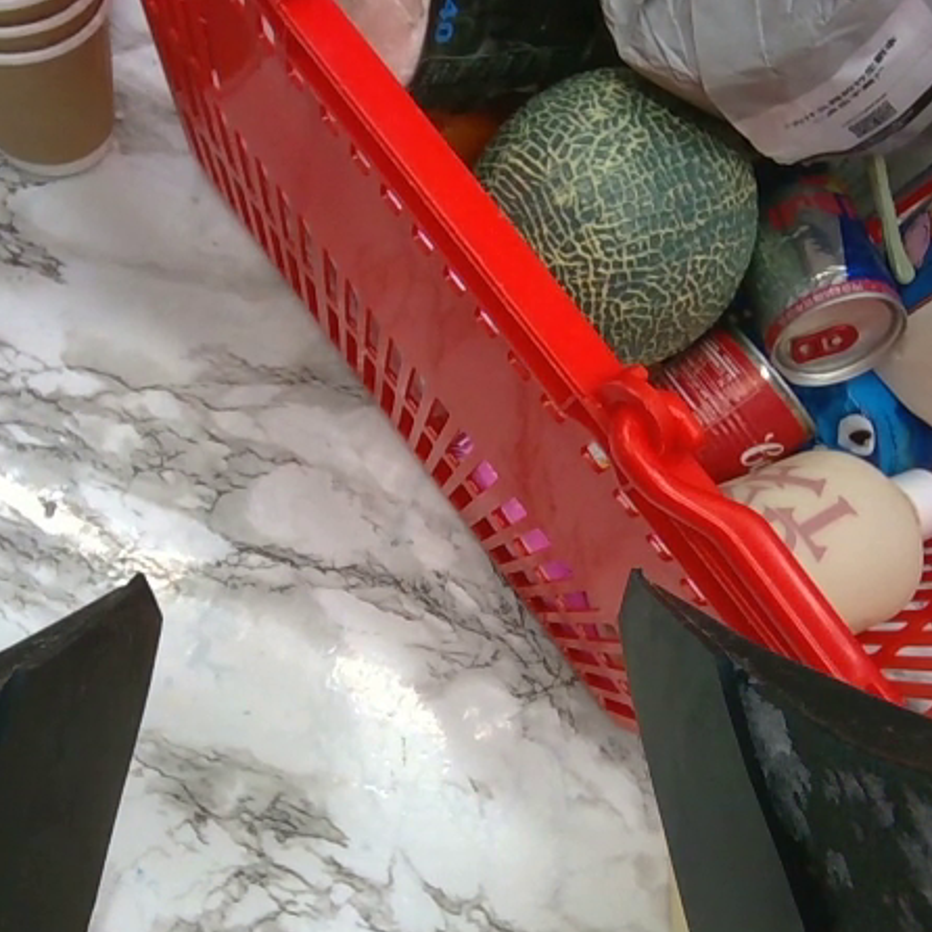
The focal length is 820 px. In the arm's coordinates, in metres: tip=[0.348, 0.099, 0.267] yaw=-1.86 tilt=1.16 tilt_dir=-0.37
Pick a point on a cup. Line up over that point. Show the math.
Cup: pixel (44, 105)
Going straight down, the gripper lands at: (310, 688)
Offset right in the picture ~ -0.131 m
Offset up in the picture ~ 0.251 m
Picture right, in the arm's axes = (cos(yaw), sin(yaw)) = (cos(-1.86), sin(-1.86)) = (-0.285, -0.958)
Picture up, in the arm's axes = (-sin(yaw), cos(yaw)) = (0.958, -0.285)
Move = offset right * picture right + offset up * picture up = -0.131 * (-0.285, -0.958) + 0.251 * (0.958, -0.285) = (0.278, 0.054) m
Goal = tip + move = (0.348, 0.099) + (0.278, 0.054) = (0.626, 0.153) m
Length of the move = sqrt(0.278**2 + 0.054**2) = 0.283 m
Lined up before the move (within 0.02 m)? 0.283 >= 0.02, so no
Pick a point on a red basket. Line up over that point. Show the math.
Red basket: pixel (561, 456)
Going straight down, the gripper lands at: (310, 688)
Offset right in the picture ~ 0.064 m
Offset up in the picture ~ 0.059 m
Picture right, in the arm's axes = (cos(yaw), sin(yaw)) = (cos(-1.86), sin(-1.86)) = (-0.285, -0.958)
Picture up, in the arm's axes = (-sin(yaw), cos(yaw)) = (0.958, -0.285)
Move = offset right * picture right + offset up * picture up = 0.064 * (-0.285, -0.958) + 0.059 * (0.958, -0.285) = (0.038, -0.078) m
Goal = tip + move = (0.348, 0.099) + (0.038, -0.078) = (0.386, 0.021) m
Length of the move = sqrt(0.038**2 + (-0.078)**2) = 0.087 m
Lined up before the move (within 0.02 m)? 0.087 >= 0.02, so no
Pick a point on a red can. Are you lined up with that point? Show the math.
Red can: pixel (751, 414)
Going straight down, the gripper lands at: (310, 688)
Offset right in the picture ~ 0.175 m
Offset up in the picture ~ 0.106 m
Picture right, in the arm's axes = (cos(yaw), sin(yaw)) = (cos(-1.86), sin(-1.86)) = (-0.285, -0.958)
Picture up, in the arm's axes = (-sin(yaw), cos(yaw)) = (0.958, -0.285)
Move = offset right * picture right + offset up * picture up = 0.175 * (-0.285, -0.958) + 0.106 * (0.958, -0.285) = (0.052, -0.198) m
Goal = tip + move = (0.348, 0.099) + (0.052, -0.198) = (0.400, -0.099) m
Length of the move = sqrt(0.052**2 + (-0.198)**2) = 0.205 m
Lined up (within 0.02 m)? 0.205 >= 0.02, so no
